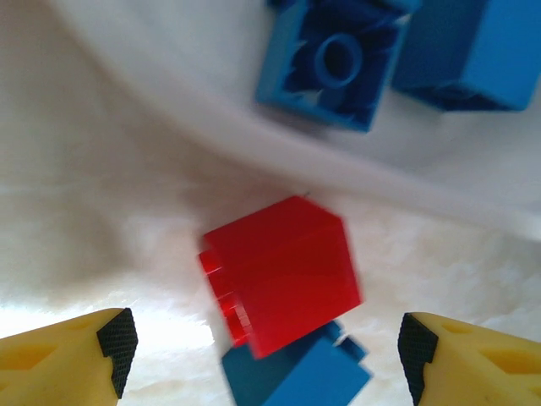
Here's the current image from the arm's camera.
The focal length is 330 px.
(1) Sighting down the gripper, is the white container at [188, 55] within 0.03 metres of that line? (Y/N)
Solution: N
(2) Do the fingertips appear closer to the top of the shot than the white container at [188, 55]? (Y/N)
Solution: N
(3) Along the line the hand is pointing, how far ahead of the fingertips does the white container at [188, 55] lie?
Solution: 1.5 inches
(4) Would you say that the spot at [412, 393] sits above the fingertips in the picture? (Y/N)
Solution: N
